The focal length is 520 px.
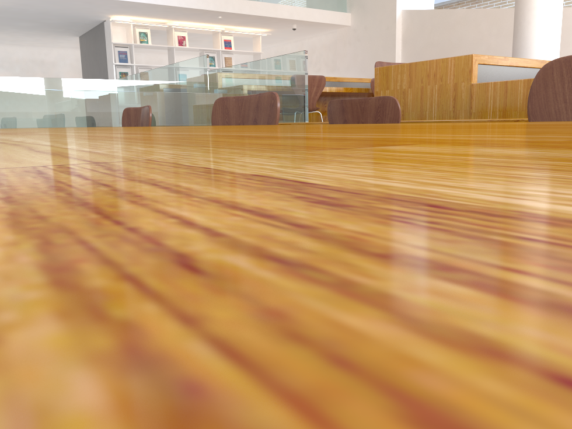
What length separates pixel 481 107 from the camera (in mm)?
2775

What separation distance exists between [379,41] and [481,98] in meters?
6.69

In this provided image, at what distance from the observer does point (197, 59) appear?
16.9 feet

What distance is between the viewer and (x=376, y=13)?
8.99 metres

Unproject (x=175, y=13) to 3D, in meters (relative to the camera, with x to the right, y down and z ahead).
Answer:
(-1.74, -3.18, 8.16)

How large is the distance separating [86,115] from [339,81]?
3671mm

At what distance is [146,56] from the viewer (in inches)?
506

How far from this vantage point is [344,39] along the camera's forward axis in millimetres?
9739

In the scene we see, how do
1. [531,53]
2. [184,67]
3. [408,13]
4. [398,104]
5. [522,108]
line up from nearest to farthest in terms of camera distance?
[398,104] → [522,108] → [531,53] → [184,67] → [408,13]

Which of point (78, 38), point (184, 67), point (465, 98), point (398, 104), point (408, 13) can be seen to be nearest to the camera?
point (398, 104)

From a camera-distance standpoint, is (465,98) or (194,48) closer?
(465,98)

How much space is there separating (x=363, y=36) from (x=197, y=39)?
11.8 feet

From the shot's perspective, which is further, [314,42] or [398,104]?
[314,42]

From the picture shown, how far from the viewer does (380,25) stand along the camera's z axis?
8.95m

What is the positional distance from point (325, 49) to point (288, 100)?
7235 mm

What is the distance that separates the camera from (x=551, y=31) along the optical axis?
4.93 m

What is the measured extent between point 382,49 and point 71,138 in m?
9.39

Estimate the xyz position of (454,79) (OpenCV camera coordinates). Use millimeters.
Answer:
(945, -761, 2911)

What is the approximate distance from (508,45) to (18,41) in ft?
30.4

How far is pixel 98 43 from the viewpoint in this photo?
9088 mm

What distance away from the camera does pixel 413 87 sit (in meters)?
3.16

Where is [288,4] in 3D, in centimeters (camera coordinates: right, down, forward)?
(4, -360, 889)

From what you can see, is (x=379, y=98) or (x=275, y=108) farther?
(x=379, y=98)
